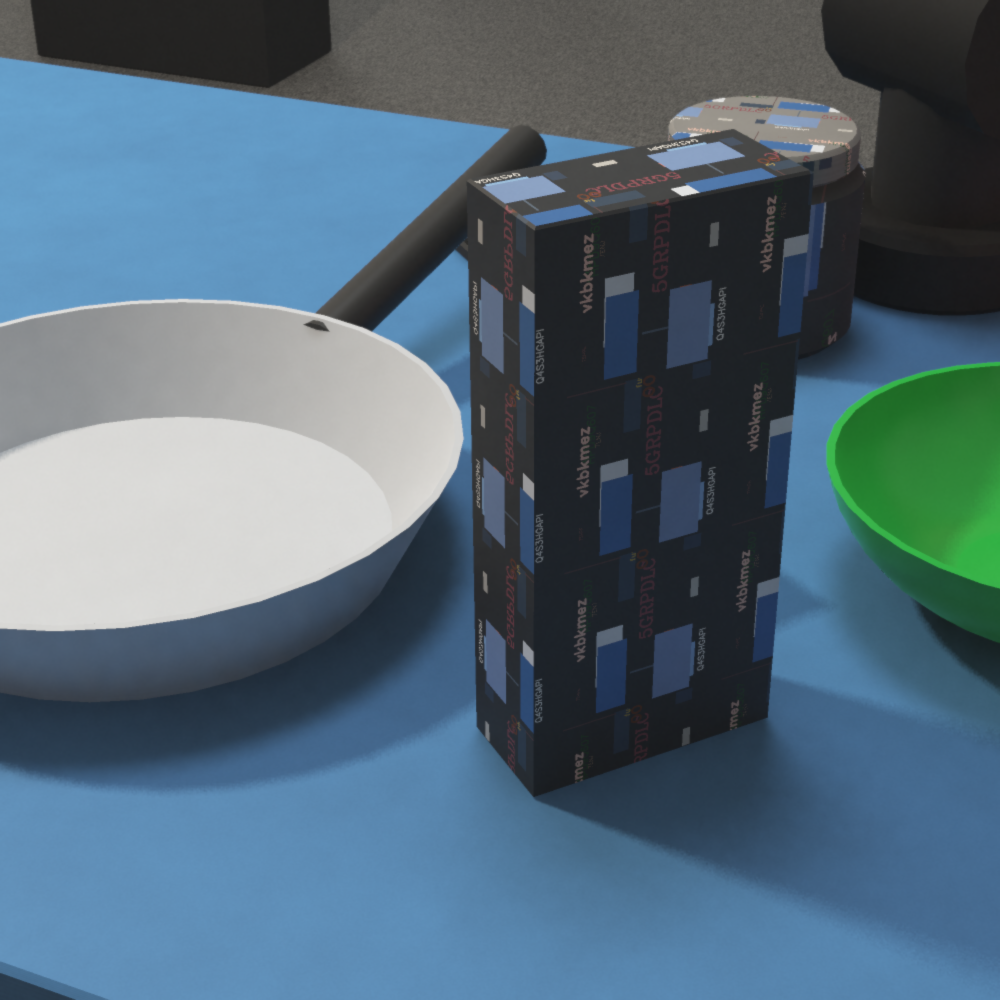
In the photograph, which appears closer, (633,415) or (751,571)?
(633,415)

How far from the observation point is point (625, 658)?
54.2 cm

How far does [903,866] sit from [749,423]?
13.5 cm

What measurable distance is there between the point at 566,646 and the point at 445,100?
109.60 inches

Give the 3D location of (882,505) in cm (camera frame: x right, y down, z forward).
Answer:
(13.9, 0.2, 66.2)

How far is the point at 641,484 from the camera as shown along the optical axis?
51.3 centimetres

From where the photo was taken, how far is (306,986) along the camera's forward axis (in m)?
0.487

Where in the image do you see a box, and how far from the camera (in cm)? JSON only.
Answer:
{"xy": [630, 446], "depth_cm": 50.5}

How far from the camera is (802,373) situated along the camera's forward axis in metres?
0.794

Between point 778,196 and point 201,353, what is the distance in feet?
1.090

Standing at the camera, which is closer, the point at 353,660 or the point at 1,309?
the point at 353,660

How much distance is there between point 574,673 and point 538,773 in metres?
0.035

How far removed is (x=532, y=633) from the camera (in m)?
0.521

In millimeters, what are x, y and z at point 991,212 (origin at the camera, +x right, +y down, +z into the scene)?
(227, -133, 844)

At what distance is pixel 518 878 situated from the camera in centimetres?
52.2

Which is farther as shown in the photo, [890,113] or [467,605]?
[890,113]

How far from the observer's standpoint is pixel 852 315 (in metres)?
0.844

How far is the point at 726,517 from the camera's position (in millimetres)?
534
